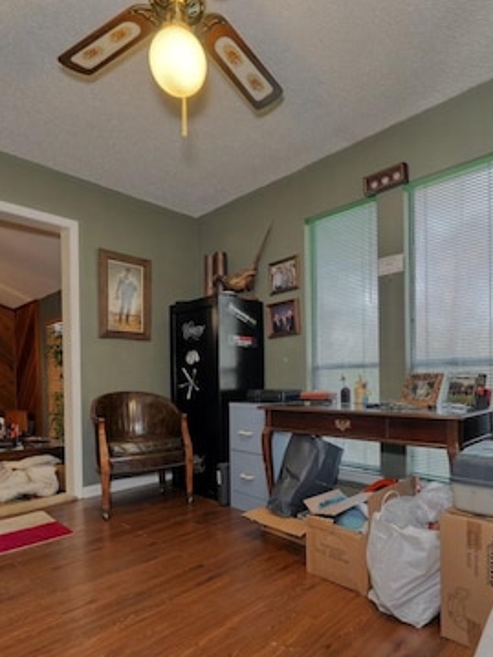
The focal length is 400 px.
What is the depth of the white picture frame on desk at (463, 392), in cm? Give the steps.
Edges: (441, 392), (492, 392)
Physical span ~ 28.1 cm
Apparent span = 492 - 441 = 51 px
Depth = focal length * physical span / apparent span = 400 * 28.1 / 51 = 220.4 cm
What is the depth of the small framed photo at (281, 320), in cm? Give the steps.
Edges: (284, 300), (284, 337)
Physical span ~ 31.2 cm
Apparent span = 337 - 300 = 37 px
Depth = focal length * physical span / apparent span = 400 * 31.2 / 37 = 337.3 cm
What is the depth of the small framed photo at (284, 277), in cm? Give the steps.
Edges: (284, 258), (284, 293)
Physical span ~ 29.3 cm
Apparent span = 293 - 258 = 35 px
Depth = focal length * physical span / apparent span = 400 * 29.3 / 35 = 334.9 cm
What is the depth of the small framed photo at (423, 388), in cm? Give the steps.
Edges: (403, 390), (440, 390)
Physical span ~ 22.0 cm
Apparent span = 440 - 403 = 37 px
Depth = focal length * physical span / apparent span = 400 * 22.0 / 37 = 237.8 cm
